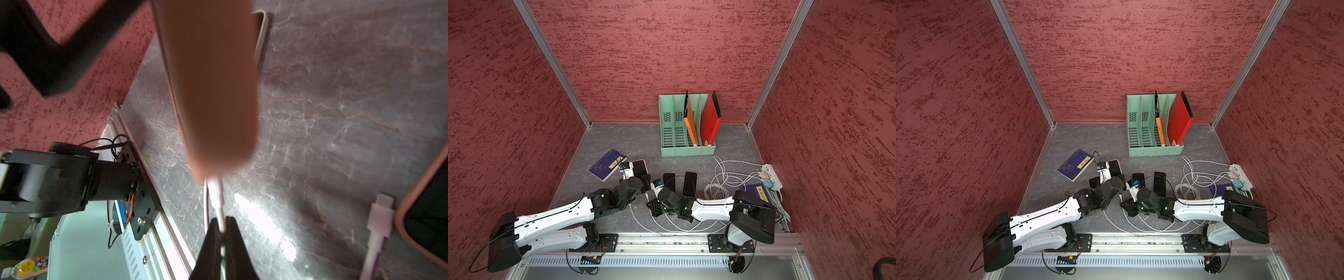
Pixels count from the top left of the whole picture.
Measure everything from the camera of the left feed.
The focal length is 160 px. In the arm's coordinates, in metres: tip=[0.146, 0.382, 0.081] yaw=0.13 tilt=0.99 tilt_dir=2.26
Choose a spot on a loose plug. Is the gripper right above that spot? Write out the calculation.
Loose plug: pixel (380, 211)
Where the gripper would land: (268, 216)
Error right in the image ≈ 0.078 m
Error up in the image ≈ 0.009 m
Image right, in the arm's axes = (cos(yaw), sin(yaw)) = (cos(0.13), sin(0.13)) = (0.992, 0.130)
Image up, in the arm's axes = (-sin(yaw), cos(yaw)) = (-0.130, 0.992)
Move = error right × image right + error up × image up = 0.078 × (0.992, 0.130) + 0.009 × (-0.130, 0.992) = (0.076, 0.019) m
Goal = tip + move = (0.146, 0.382) + (0.076, 0.019) = (0.222, 0.401) m
Length of the move = √(0.076² + 0.019²) = 0.078 m
Lined up (within 0.02 m)? 0.078 ≥ 0.02, so no
